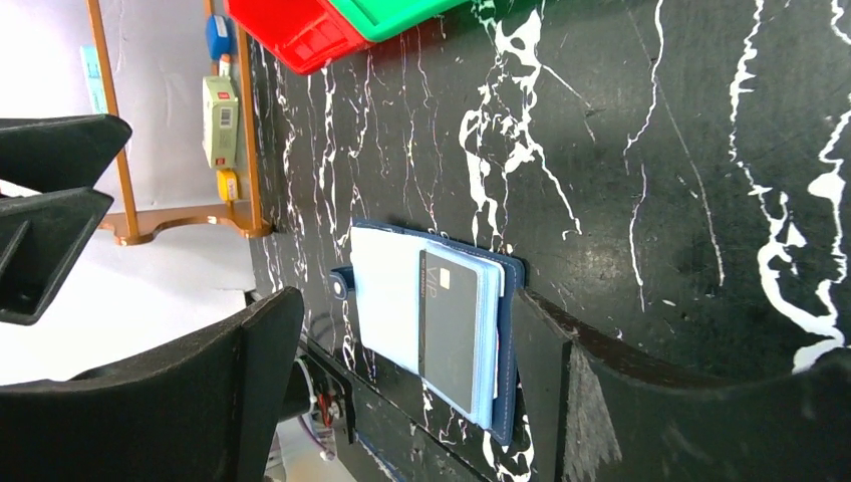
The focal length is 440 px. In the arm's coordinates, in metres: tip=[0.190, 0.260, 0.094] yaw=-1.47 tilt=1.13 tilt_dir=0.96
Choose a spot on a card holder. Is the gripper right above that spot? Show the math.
Card holder: at (386, 291)
Going straight down, the gripper lands at: (560, 261)
Gap right in the picture ≈ -0.129 m
Gap up in the picture ≈ -0.049 m
Picture right, in the arm's axes = (cos(yaw), sin(yaw)) = (cos(-1.47), sin(-1.47)) = (0.101, -0.995)
Picture up, in the arm's axes = (-sin(yaw), cos(yaw)) = (0.995, 0.101)
Move = gap right × picture right + gap up × picture up = -0.129 × (0.101, -0.995) + (-0.049) × (0.995, 0.101) = (-0.062, 0.123) m
New position = tip + move = (0.190, 0.260) + (-0.062, 0.123) = (0.128, 0.383) m
Length of the move = √((-0.062)² + 0.123²) = 0.138 m
Lined up (within 0.02 m)? 0.138 ≥ 0.02, so no
